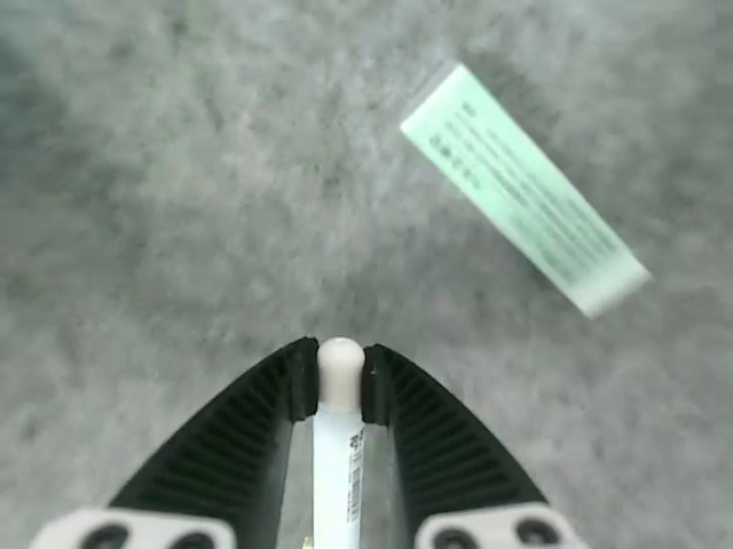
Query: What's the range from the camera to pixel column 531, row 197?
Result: 0.111 m
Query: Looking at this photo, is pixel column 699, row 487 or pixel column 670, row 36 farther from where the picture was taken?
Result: Pixel column 699, row 487
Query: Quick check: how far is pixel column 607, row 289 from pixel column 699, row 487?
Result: 0.076 m
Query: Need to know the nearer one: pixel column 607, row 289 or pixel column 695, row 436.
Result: Pixel column 607, row 289
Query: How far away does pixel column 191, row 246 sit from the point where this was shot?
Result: 0.125 m
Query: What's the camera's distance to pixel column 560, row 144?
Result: 0.112 m
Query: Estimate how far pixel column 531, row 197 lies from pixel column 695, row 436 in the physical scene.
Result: 0.088 m
